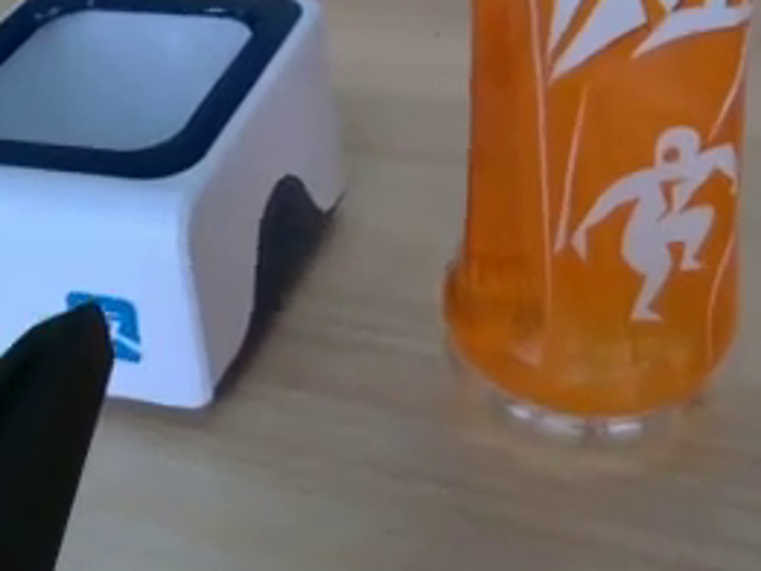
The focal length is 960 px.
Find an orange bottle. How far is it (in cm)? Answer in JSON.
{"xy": [590, 284], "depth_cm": 18.3}
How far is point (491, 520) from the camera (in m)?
0.21
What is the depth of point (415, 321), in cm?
26.2
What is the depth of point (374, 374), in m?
0.25
